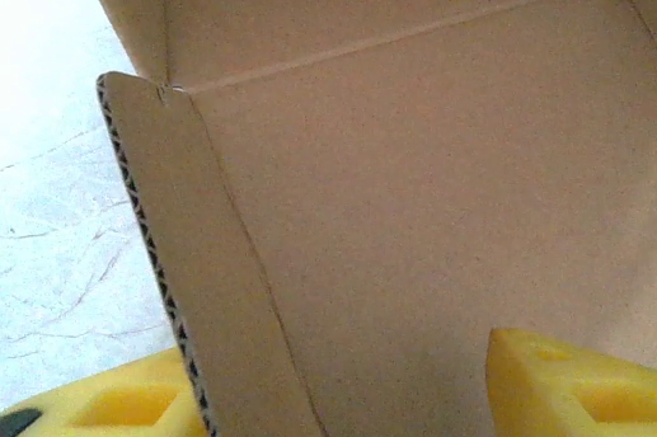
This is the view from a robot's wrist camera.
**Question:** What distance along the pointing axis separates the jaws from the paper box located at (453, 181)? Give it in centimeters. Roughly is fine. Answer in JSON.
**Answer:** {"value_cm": 6}

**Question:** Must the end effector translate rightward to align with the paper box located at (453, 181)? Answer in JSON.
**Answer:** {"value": true}

